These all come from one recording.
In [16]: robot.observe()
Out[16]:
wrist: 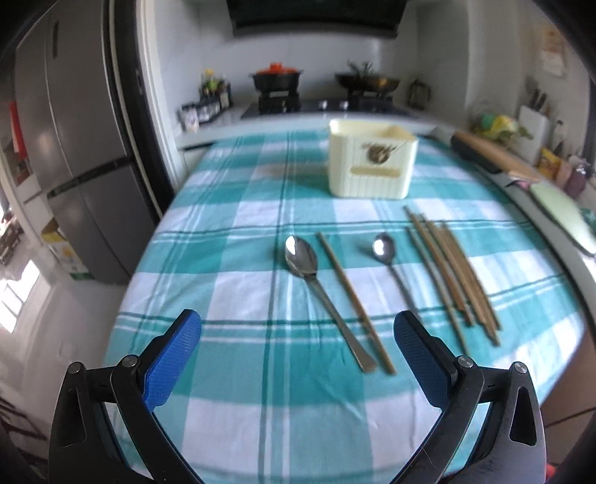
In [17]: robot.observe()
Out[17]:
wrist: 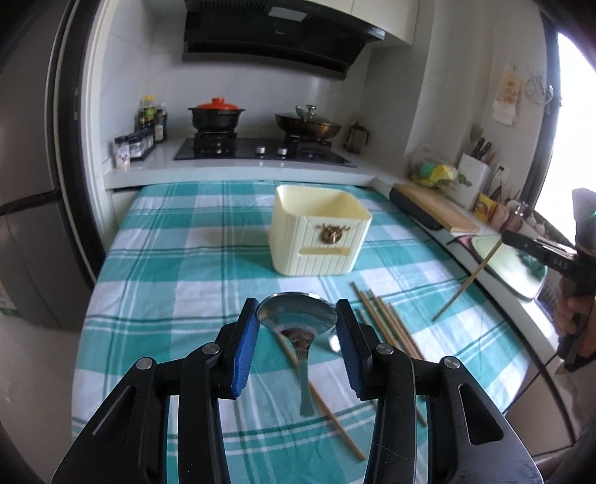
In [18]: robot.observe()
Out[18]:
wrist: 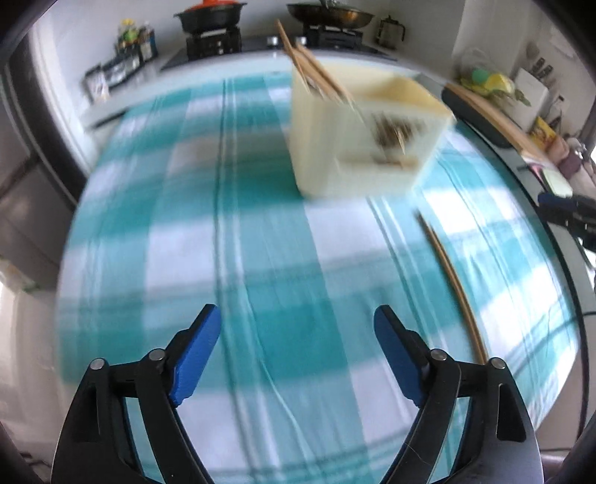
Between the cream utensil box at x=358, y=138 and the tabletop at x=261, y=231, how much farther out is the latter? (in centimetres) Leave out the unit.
4.9
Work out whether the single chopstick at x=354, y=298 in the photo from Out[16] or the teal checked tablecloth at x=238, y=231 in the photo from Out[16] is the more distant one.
teal checked tablecloth
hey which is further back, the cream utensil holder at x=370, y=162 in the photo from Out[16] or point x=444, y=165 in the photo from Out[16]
point x=444, y=165 in the photo from Out[16]
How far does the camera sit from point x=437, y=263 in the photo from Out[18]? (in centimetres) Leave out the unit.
22.2
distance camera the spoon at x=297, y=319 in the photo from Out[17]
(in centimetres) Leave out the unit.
10.2
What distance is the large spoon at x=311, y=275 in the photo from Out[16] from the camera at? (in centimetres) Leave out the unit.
29.5
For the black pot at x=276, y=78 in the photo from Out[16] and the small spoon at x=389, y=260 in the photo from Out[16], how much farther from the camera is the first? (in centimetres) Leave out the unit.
48.0
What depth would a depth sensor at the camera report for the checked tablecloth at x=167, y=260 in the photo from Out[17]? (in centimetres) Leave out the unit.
38.6
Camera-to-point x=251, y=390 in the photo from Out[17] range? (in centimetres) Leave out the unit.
23.6
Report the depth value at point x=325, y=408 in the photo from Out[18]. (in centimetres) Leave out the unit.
15.1
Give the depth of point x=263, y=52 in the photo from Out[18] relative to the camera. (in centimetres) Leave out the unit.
45.5
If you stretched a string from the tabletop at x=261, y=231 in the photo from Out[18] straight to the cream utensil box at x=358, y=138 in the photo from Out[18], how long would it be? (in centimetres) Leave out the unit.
13.0
